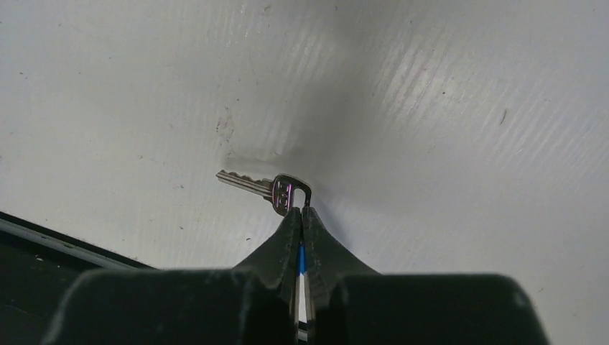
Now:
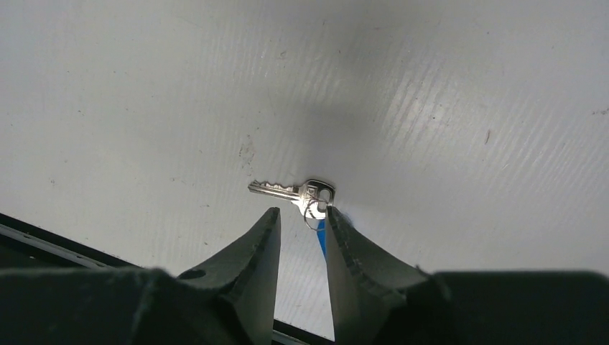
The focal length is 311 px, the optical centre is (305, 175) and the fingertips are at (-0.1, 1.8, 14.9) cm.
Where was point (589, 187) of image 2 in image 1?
out of view
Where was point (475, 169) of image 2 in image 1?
[486, 152]
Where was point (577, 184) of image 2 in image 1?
[596, 171]
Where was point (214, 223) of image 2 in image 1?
[190, 206]
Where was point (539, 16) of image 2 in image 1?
out of view
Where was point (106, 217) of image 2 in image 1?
[67, 197]
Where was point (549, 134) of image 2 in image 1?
[573, 115]
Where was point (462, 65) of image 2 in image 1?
[482, 29]
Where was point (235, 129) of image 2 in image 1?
[211, 100]
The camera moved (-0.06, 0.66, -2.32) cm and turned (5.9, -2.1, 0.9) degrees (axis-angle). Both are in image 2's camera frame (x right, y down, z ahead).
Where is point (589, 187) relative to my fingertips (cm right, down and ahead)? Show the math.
Same point in image 1: out of view, so can't triangulate
Depth by eye ≈ 16.4 cm
Right of the camera ≈ 15.2 cm
Down from the camera ≈ 0.7 cm
From the fingertips = (right, down, depth) − fingertips = (15.2, 0.7, 16.4) − (-0.1, 1.8, 14.9) = (15.3, -1.1, 1.5) cm
If I closed now, would that point be between the fingertips? no
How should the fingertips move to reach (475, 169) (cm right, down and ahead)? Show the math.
Same point in image 1: (486, 152)
Lens distortion: small
Corrected for the turn = (486, 152) rotated by (-5.9, 2.1, -0.9) degrees = (501, 181)
Disparity in x = 501 − 475 = 26 px
Pixels from centre = 501 − 305 = 196 px
Depth = (focal length × move right − pixels from centre × move ahead) ÷ disparity = (311 × (-0.06) − 196 × (-2.32)) ÷ 26 = (-18.66 − (-454.72)) ÷ 26 = 436.06 ÷ 26 = 16.8 cm
Right of the camera = (x − centre x) × depth ÷ focal length = (475 − 305) × 16.8 ÷ 311 = 9.2 cm
Down from the camera = (y − centre y) × depth ÷ focal length = (169 − 175) × 16.8 ÷ 311 = -0.3 cm
From the fingertips = (right, down, depth) − fingertips = (9.2, -0.3, 16.8) − (-0.1, 1.8, 14.9) = (9.3, -2.1, 1.9) cm
If I closed now, would that point be between the fingertips? no
